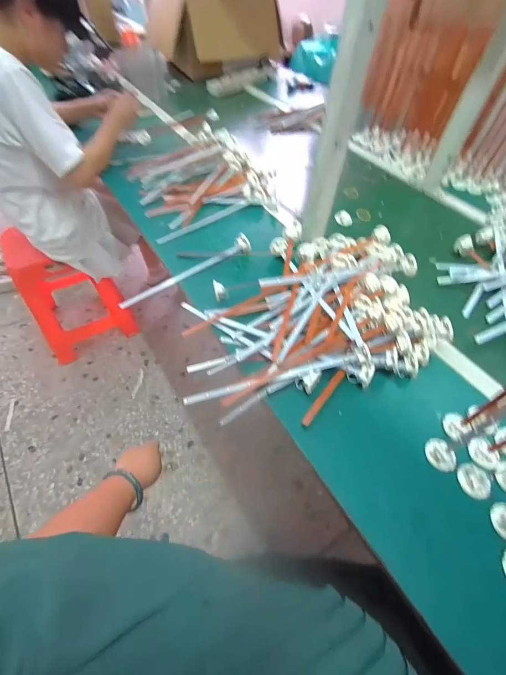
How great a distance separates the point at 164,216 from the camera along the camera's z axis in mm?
753

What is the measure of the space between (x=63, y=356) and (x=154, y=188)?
88.6 centimetres

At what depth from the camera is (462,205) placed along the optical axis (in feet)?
2.65

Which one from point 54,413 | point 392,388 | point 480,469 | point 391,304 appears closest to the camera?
point 480,469

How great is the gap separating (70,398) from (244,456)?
728 mm

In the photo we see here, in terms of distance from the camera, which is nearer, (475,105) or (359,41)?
(359,41)

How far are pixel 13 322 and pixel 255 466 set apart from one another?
127.1 cm

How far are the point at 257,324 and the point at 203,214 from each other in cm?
35.8

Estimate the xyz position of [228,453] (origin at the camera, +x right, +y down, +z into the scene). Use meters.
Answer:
(-0.088, 0.420, 1.142)

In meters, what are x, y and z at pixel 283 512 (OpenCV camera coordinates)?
(0.098, 0.555, 0.996)

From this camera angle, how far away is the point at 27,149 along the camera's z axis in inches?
30.41

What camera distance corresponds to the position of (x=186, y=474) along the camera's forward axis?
1.09 m

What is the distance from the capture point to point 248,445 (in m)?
1.14

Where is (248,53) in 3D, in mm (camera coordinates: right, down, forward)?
(-20, -1180, 1304)

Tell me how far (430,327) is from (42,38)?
1.06m

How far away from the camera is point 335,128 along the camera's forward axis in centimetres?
51.2

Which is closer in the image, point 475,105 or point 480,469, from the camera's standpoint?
point 480,469

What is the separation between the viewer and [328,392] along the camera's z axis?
476 millimetres

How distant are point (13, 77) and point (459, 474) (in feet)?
3.60

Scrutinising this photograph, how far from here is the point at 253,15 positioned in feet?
4.06

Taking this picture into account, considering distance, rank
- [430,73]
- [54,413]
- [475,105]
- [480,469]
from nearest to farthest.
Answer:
[480,469] → [475,105] → [430,73] → [54,413]

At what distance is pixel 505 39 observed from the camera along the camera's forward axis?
1.957ft

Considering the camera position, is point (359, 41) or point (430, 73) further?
point (430, 73)
